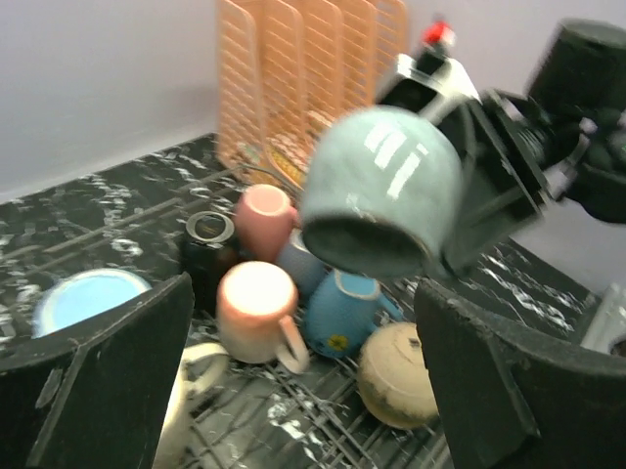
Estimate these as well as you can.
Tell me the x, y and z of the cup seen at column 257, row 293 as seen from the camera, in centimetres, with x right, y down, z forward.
-5.1, 6.0, 40.4
